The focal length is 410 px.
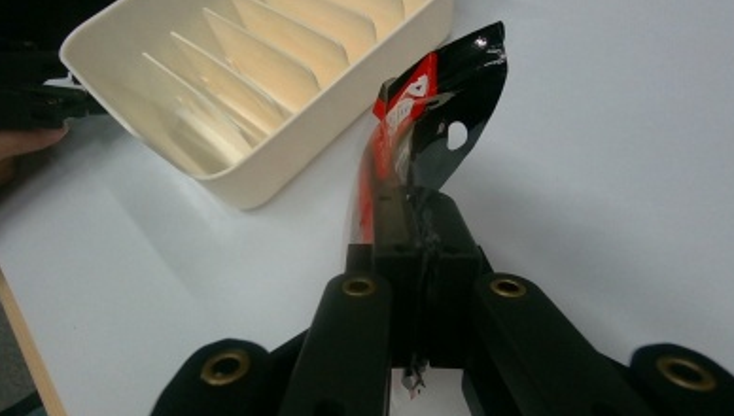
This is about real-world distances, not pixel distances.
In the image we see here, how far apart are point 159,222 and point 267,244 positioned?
0.09m

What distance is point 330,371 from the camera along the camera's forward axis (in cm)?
5.4

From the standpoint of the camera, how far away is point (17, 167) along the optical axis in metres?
0.34

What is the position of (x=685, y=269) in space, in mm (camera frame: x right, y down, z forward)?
(153, 29, 195)

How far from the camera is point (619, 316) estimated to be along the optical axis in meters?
0.19

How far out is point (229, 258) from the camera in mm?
254

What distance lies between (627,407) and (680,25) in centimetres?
32.7

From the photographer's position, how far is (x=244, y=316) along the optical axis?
0.761 feet

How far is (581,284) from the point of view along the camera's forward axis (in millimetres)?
202

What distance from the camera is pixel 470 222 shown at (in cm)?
23.2

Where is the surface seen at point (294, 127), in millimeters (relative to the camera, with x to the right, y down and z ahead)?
(-42, -46, 235)

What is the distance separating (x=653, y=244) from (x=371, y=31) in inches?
8.07

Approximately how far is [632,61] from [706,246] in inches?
5.33

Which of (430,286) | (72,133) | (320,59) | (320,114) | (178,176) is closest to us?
(430,286)

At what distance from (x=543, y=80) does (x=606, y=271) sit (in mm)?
138

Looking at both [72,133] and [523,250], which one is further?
[72,133]

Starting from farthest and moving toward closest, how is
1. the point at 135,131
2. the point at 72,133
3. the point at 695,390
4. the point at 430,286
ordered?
the point at 72,133
the point at 135,131
the point at 430,286
the point at 695,390

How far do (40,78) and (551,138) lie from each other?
39.0cm

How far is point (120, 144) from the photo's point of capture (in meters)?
0.33

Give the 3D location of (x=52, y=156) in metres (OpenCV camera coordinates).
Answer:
(-0.267, -0.044, 0.346)

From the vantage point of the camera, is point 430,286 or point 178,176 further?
point 178,176

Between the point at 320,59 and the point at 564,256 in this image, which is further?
the point at 320,59

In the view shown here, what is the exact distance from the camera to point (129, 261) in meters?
0.27
